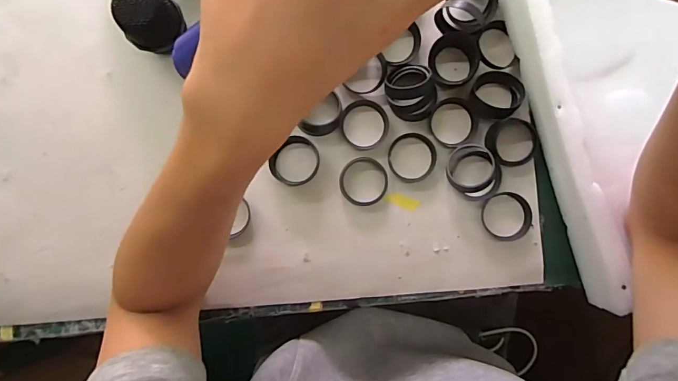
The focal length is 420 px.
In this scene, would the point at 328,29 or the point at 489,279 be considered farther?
the point at 489,279

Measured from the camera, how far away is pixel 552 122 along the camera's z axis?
33.7cm

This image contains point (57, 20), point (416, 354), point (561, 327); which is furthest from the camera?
point (561, 327)

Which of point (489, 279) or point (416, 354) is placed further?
point (416, 354)

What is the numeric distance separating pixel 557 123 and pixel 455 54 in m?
0.112

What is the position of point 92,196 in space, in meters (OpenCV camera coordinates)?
(-0.220, 0.005, 0.394)

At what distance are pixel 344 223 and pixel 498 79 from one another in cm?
18.9

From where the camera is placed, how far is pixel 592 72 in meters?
0.345

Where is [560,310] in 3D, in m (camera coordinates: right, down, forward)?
(0.314, 0.169, 0.577)

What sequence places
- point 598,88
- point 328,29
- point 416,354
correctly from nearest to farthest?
point 328,29
point 598,88
point 416,354

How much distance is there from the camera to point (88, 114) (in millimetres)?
391

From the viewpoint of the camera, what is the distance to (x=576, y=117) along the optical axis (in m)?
0.331

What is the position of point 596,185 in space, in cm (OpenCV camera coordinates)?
(21.4, -0.4, 33.4)

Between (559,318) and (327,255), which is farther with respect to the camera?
(559,318)

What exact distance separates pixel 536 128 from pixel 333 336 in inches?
10.95

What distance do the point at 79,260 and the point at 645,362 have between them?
45.7cm

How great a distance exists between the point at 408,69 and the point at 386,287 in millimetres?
196

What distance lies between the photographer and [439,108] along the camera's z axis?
381 millimetres

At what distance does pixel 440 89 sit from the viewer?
0.378 metres

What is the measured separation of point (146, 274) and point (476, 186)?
268mm

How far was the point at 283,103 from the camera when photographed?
17.4 cm

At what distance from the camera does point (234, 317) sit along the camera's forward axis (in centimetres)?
38.8

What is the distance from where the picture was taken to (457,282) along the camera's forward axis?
38.0 centimetres
